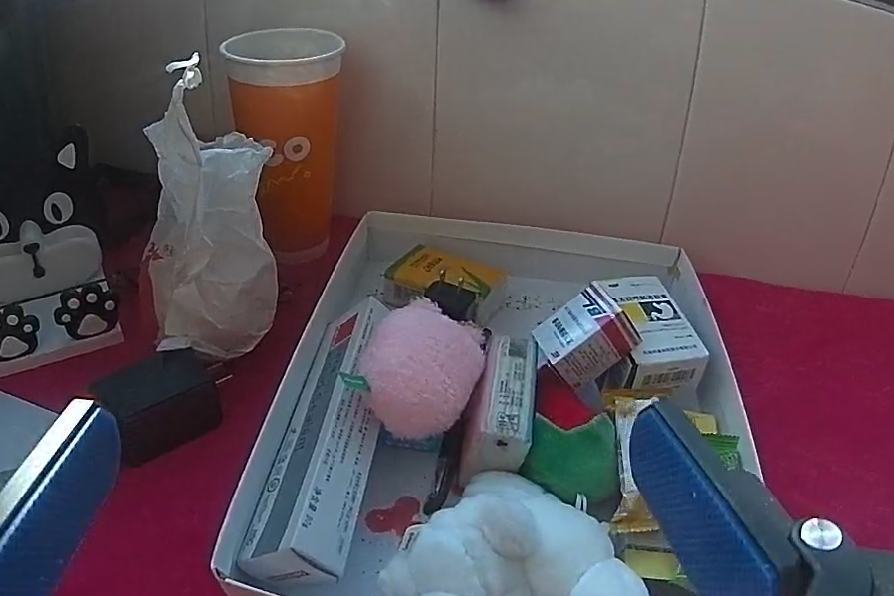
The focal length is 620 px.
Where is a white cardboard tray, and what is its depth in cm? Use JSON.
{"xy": [549, 266], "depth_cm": 45.7}
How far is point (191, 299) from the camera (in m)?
0.331
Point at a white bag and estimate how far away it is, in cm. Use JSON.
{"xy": [211, 266], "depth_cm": 33.6}
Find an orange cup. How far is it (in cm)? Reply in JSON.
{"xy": [283, 73], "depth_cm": 38.7}
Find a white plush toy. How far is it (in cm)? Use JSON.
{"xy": [505, 558], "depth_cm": 20.7}
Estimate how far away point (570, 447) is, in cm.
26.6
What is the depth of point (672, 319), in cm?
34.0
